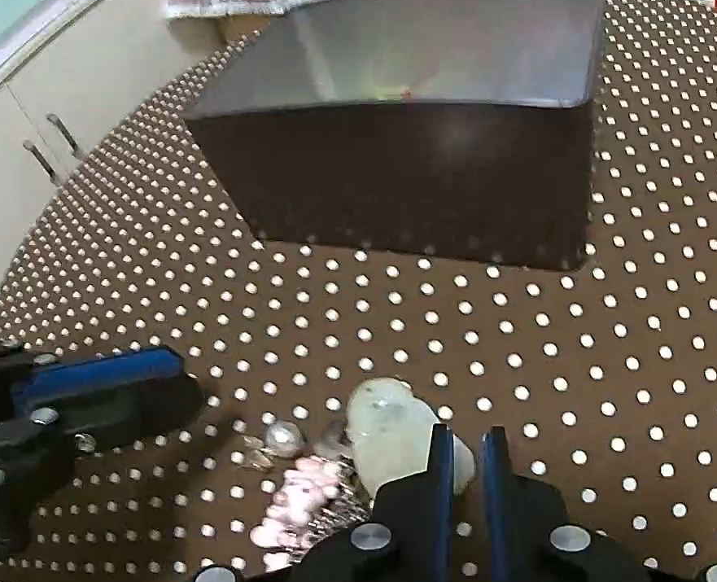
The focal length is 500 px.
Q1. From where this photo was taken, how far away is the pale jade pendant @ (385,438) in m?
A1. 0.127 m.

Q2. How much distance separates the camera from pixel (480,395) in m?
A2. 0.146 m.

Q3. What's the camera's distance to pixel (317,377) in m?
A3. 0.169 m.

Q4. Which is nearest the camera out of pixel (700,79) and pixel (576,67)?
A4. Pixel (576,67).

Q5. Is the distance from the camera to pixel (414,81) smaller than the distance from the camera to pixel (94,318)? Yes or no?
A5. Yes.

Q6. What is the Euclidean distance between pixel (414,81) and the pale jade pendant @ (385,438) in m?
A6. 0.099 m.

